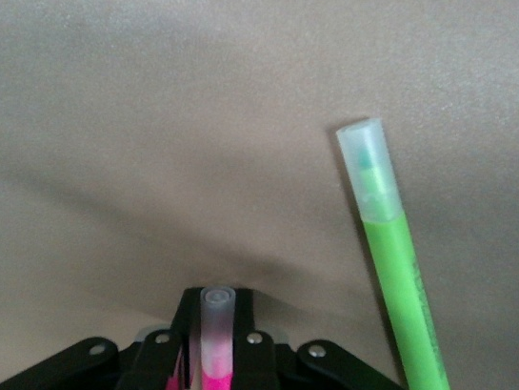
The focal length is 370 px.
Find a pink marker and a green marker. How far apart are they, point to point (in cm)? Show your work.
Pink marker: pixel (216, 350), depth ≈ 15.4 cm
Green marker: pixel (396, 277), depth ≈ 14.0 cm
Difference across the image ≈ 7.7 cm
Depth difference = 15.4 − 14.0 = 1.4 cm
Total distance = √(difference across the image² + depth difference²) = √(7.7² + 1.4²) = 7.8 cm
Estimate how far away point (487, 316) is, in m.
0.152
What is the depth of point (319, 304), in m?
0.157
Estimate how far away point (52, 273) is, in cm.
16.3
